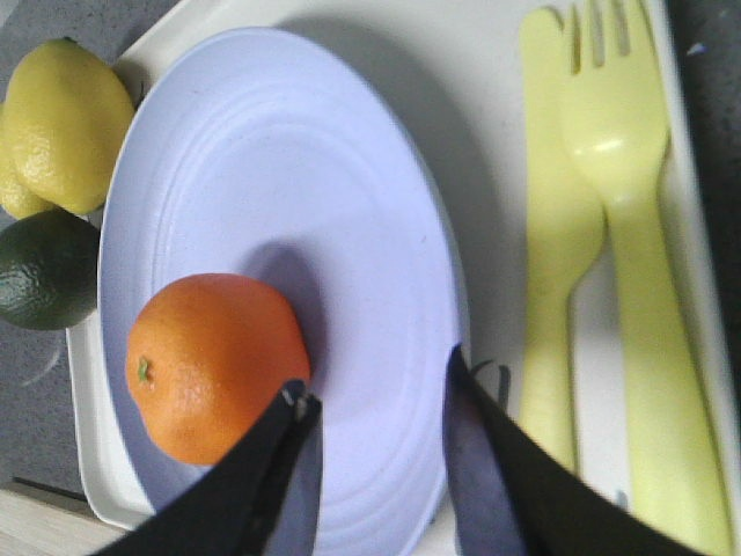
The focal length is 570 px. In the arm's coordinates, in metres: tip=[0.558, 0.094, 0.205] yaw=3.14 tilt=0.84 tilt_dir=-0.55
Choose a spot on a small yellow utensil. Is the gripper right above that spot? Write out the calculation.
Small yellow utensil: at (564, 209)
Going straight down, the gripper lands at: (543, 377)
Offset right in the picture ≈ 0.010 m
Offset up in the picture ≈ 0.048 m
Picture right, in the arm's axes = (cos(yaw), sin(yaw)) = (cos(3.14), sin(3.14)) = (-1.000, 0.002)
Picture up, in the arm's axes = (-sin(yaw), cos(yaw)) = (-0.002, -1.000)
Move = offset right × picture right + offset up × picture up = 0.010 × (-1.000, 0.002) + 0.048 × (-0.002, -1.000) = (-0.010, -0.048) m
New position = tip + move = (0.558, 0.094) + (-0.010, -0.048) = (0.548, 0.046) m
Distance to move = √((-0.010)² + (-0.048)²) = 0.049 m
Lined up (within 0.02 m)? 0.049 ≥ 0.02, so no
